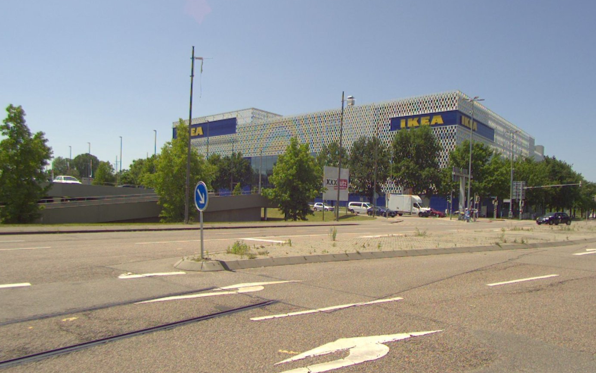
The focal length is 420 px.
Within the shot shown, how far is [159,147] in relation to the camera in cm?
3261

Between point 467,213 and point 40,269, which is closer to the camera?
point 40,269

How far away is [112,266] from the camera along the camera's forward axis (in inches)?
340

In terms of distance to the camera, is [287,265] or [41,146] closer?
[287,265]

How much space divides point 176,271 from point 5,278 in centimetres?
294

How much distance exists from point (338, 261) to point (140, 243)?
6682 mm

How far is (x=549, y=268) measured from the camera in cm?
1064

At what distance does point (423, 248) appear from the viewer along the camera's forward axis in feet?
45.6

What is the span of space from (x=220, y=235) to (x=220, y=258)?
26.2 feet

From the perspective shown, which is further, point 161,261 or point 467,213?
point 467,213

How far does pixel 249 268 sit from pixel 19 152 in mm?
20564

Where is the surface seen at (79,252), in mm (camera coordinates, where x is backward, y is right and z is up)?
(-10433, -5573, -1623)

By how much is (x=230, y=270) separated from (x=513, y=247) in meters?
11.2

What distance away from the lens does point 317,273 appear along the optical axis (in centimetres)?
873

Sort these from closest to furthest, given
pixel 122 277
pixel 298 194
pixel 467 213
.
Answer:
pixel 122 277, pixel 298 194, pixel 467 213

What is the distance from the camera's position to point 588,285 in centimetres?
847

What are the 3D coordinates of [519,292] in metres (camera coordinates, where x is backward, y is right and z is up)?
(-7.48, 3.83, -1.77)

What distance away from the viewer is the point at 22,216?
2467cm

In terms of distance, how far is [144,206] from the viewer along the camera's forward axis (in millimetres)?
33263

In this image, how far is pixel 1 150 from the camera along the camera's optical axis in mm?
22756

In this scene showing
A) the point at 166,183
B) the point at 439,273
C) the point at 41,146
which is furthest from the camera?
the point at 166,183

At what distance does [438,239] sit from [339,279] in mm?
8421

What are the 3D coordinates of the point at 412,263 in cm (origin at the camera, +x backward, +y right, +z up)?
(-1070, 286, -186)
